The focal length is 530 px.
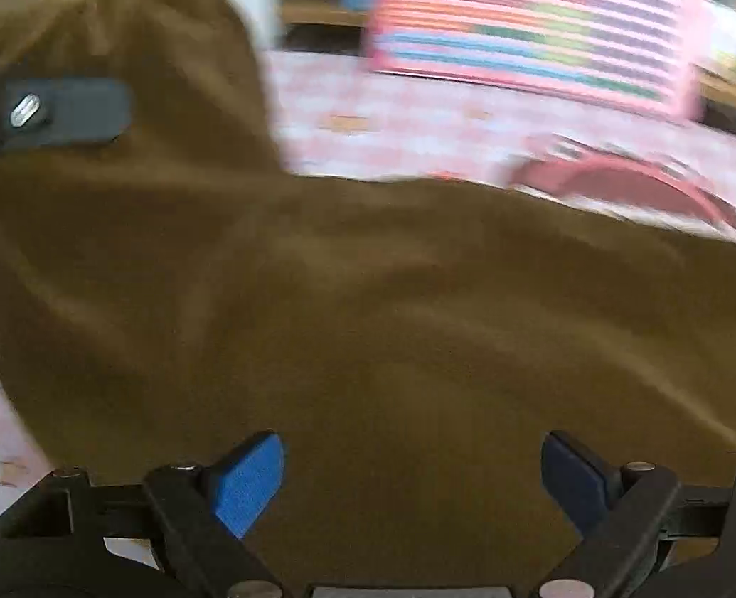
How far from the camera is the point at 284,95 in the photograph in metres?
0.43

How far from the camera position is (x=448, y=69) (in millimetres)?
451

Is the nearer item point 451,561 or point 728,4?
point 451,561

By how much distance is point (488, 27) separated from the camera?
0.43 meters

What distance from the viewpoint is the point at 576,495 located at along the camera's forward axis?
0.10 m

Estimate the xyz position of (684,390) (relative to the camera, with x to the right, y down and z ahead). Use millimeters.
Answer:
(137, 39, 199)

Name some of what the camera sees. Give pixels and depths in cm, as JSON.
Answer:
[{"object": "brown garment", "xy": [428, 338], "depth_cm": 21.4}]

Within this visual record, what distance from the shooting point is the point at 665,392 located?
0.19 metres

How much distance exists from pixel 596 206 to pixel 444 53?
0.22 m

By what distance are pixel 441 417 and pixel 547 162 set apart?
0.25 meters

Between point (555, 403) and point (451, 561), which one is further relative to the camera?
point (555, 403)

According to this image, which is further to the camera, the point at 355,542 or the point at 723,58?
the point at 723,58

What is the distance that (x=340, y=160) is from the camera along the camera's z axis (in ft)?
1.17

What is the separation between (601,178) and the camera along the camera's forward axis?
0.35 metres

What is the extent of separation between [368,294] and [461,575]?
0.12 metres

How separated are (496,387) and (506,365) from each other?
0.042 ft

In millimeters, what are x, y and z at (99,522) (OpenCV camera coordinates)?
(-43, 34, 70)

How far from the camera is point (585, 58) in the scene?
425mm
